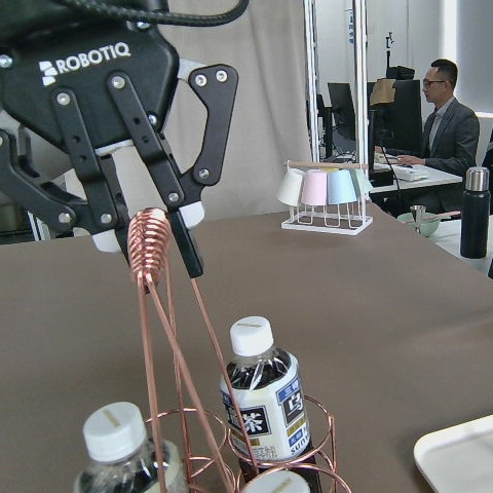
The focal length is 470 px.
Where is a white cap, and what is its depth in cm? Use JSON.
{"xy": [114, 430], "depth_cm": 26.5}
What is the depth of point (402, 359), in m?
0.684
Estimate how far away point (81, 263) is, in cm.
115.8
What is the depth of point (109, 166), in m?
0.236
